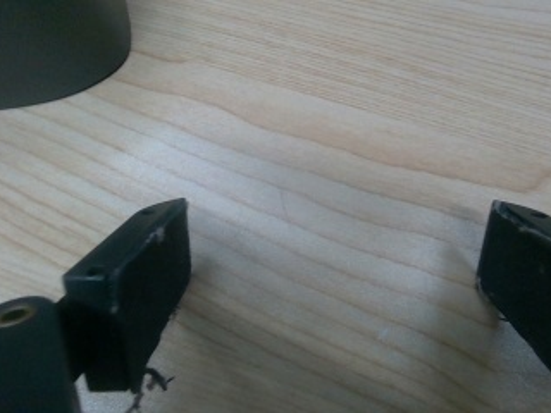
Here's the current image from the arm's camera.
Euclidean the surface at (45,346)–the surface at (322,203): 3.0 inches
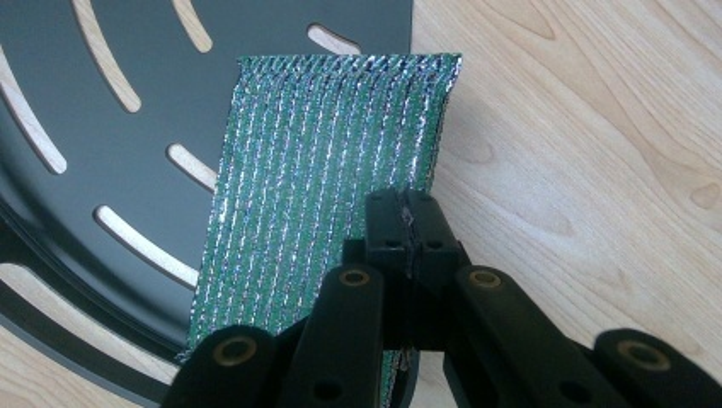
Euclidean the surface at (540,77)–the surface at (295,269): 5.5 inches
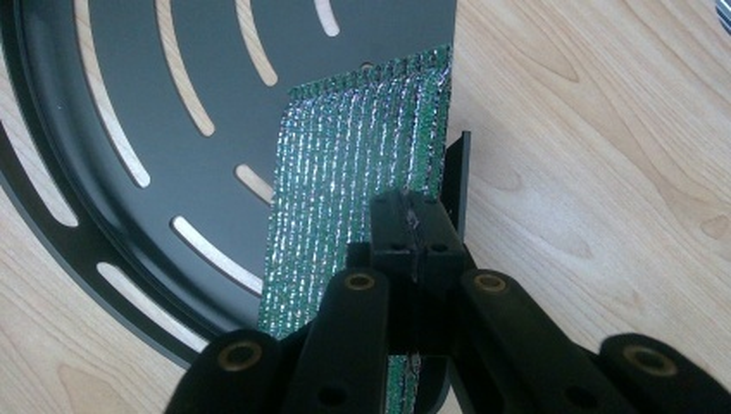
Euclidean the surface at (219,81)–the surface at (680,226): 9.8 inches
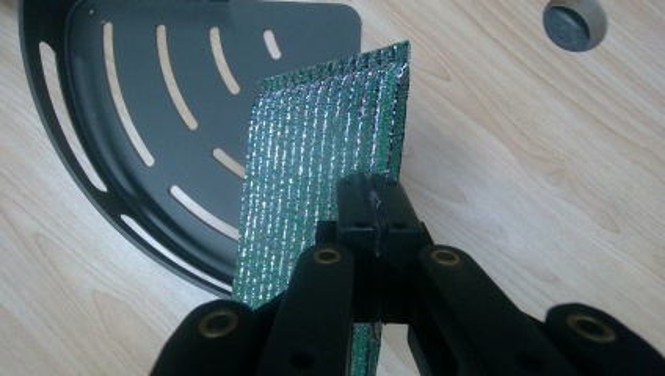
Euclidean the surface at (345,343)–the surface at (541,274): 9.5 inches
